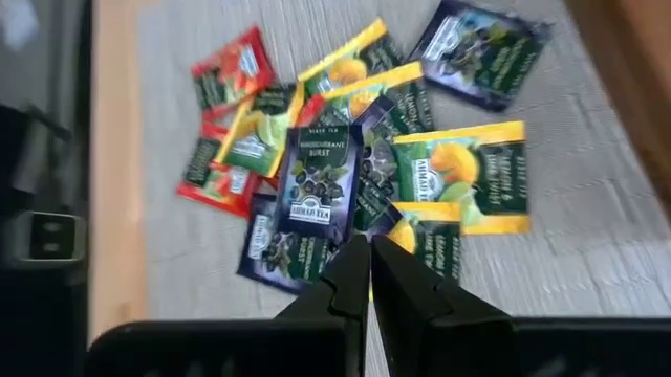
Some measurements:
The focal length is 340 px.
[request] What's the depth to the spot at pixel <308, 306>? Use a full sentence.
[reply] In camera coordinates, the spot at pixel <308, 306> has a depth of 61 mm.
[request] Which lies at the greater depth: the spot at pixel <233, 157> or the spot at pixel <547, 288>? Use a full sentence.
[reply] In terms of distance to the camera, between the spot at pixel <233, 157> and the spot at pixel <547, 288> the larger belongs to the spot at pixel <233, 157>.
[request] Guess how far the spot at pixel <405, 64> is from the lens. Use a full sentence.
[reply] The spot at pixel <405, 64> has a depth from the camera of 240 mm.
